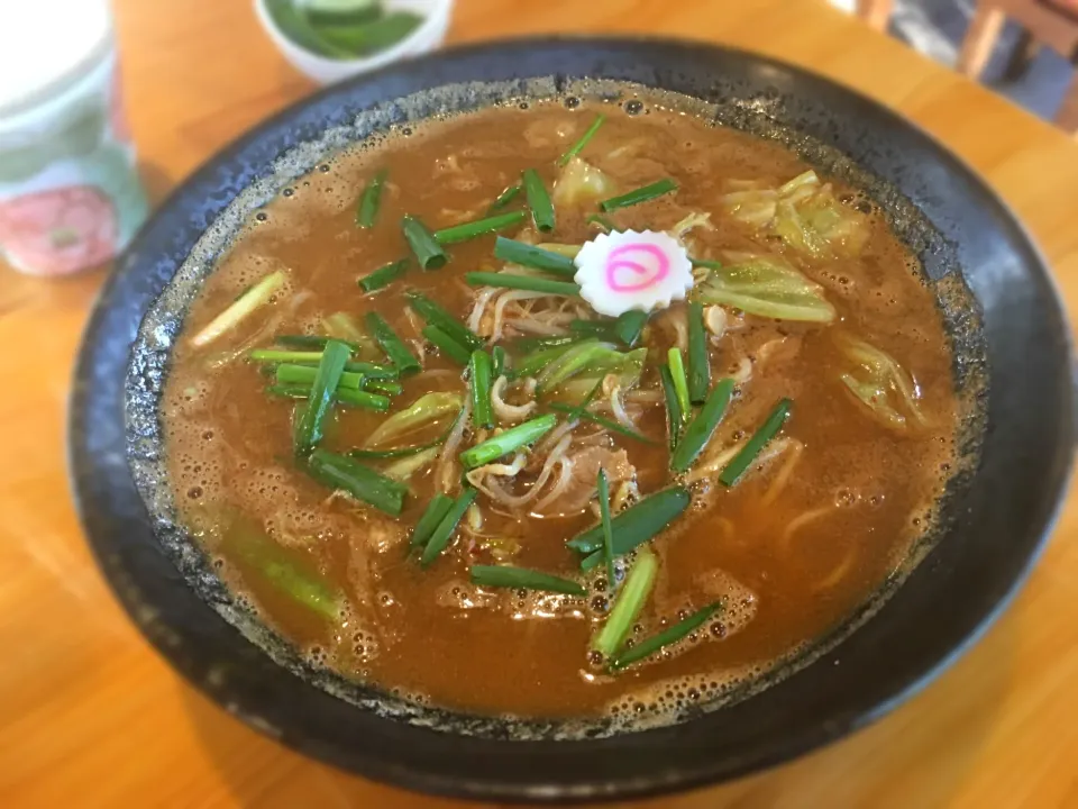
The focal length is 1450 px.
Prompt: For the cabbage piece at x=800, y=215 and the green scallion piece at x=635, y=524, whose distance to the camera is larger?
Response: the cabbage piece

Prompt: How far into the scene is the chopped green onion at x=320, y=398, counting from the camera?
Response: 386 millimetres

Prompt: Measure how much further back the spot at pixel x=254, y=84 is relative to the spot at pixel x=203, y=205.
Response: 91 millimetres

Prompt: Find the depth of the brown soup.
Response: 372 millimetres

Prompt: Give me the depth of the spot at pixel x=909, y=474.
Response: 371 millimetres

